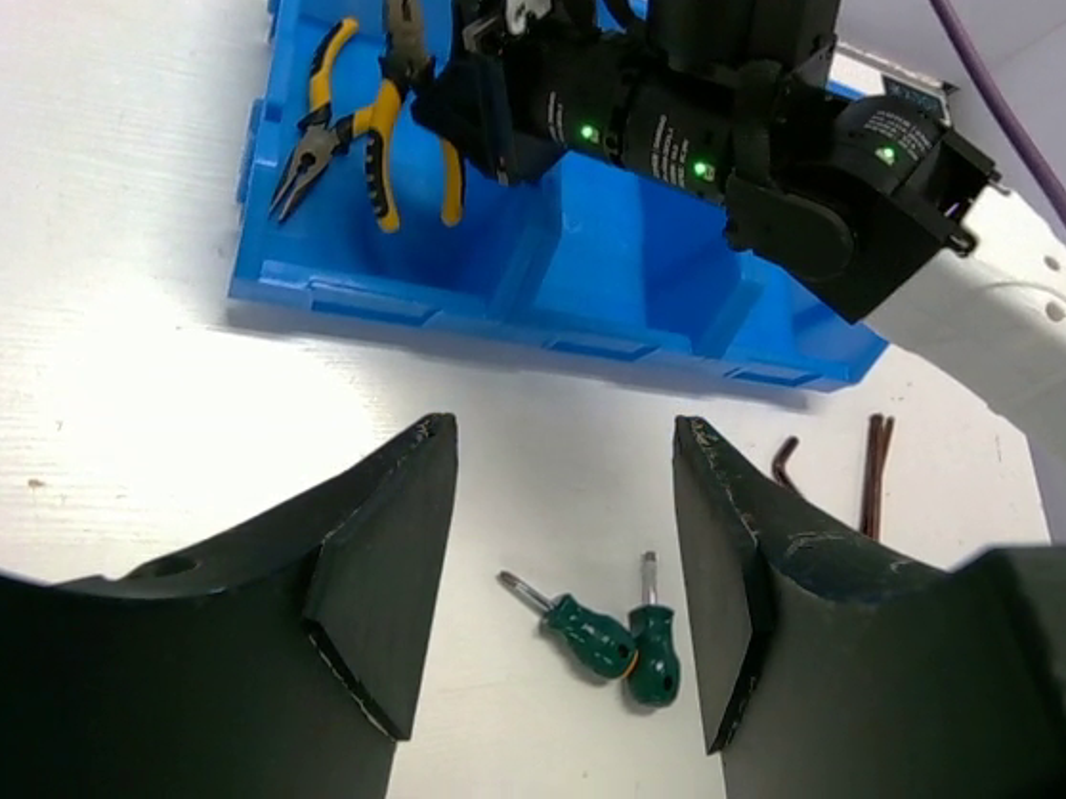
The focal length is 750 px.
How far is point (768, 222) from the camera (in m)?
0.291
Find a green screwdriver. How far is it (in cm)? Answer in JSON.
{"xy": [652, 683], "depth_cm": 46.1}
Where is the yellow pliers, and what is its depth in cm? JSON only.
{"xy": [405, 64], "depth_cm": 40.7}
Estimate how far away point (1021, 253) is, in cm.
27.6
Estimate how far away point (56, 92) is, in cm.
41.9
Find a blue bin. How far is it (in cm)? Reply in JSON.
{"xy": [593, 262], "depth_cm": 56.7}
